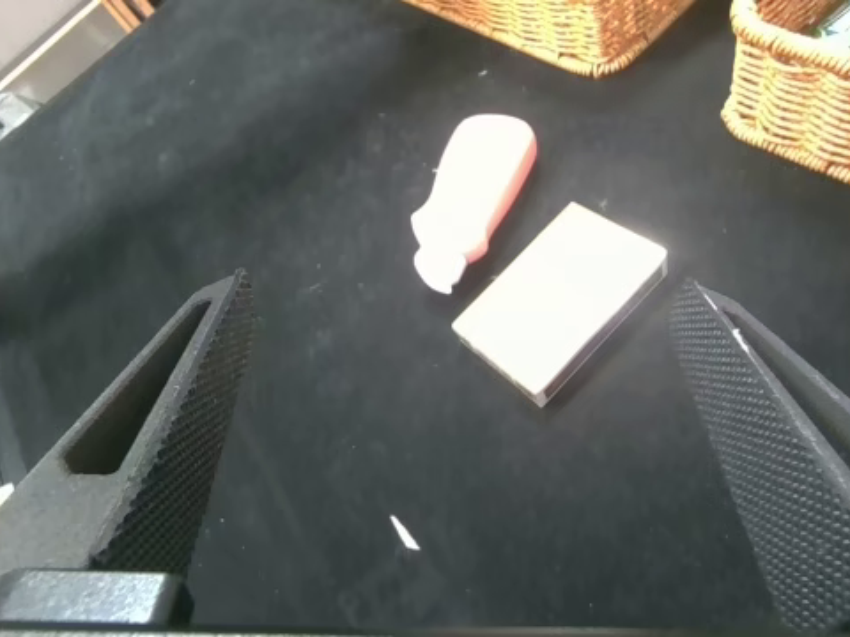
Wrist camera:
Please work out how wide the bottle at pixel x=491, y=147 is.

47 mm

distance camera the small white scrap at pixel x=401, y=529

279 mm

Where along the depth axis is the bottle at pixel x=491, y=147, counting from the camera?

339 mm

